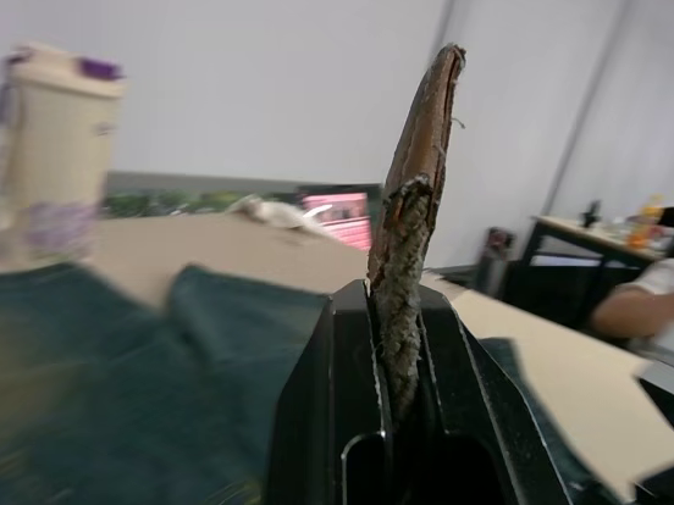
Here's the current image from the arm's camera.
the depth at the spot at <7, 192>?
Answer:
38.7 cm
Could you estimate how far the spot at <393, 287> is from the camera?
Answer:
6.7 cm
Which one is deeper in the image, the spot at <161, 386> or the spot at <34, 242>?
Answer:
the spot at <34, 242>
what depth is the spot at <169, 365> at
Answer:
30.7 cm
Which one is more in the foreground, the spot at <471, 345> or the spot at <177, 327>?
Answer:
the spot at <471, 345>
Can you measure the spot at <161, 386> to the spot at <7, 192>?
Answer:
22.9 cm
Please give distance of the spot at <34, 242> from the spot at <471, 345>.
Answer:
42.9 cm
